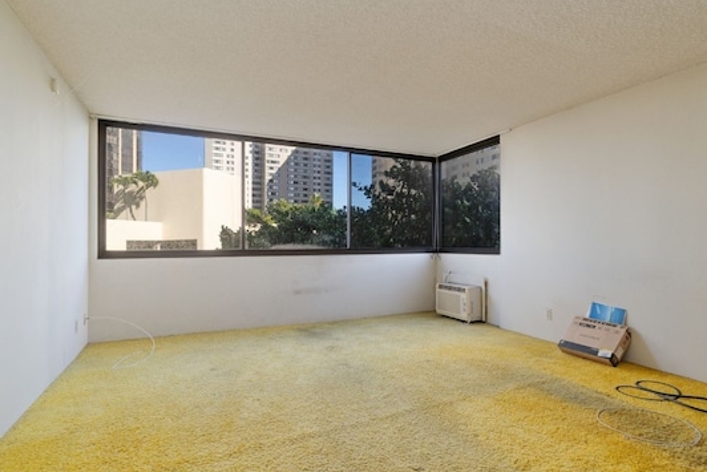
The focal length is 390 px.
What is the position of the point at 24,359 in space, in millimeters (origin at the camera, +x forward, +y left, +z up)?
(2418, 1971, -744)

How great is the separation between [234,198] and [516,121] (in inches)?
133

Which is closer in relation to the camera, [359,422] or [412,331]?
[359,422]

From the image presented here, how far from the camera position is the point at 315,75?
311 centimetres

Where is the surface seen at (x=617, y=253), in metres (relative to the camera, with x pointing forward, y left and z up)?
(3.38, -2.34, -0.15)

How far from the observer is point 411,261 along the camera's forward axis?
573 cm

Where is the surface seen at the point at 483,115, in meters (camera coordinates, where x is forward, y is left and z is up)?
(4.05, -1.36, 1.26)

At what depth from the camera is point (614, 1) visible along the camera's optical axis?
2.10 meters

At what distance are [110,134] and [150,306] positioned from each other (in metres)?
1.90

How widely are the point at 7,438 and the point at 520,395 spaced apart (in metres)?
2.98

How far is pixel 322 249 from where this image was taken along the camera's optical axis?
526 cm

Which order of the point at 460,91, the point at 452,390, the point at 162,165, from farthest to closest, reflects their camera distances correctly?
the point at 162,165, the point at 460,91, the point at 452,390

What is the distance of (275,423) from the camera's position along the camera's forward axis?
225cm

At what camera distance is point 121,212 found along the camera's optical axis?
4.36m

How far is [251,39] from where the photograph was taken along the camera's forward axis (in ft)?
8.43

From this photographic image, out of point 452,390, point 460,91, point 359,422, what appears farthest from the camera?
point 460,91

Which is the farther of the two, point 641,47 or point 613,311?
point 613,311

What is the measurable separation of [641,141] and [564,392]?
2.18m

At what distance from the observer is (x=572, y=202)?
381 centimetres

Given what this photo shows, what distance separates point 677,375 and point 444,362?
5.80 feet

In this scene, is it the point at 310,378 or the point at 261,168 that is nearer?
the point at 310,378

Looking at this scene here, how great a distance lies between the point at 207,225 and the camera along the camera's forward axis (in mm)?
4713

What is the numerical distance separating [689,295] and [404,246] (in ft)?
11.4
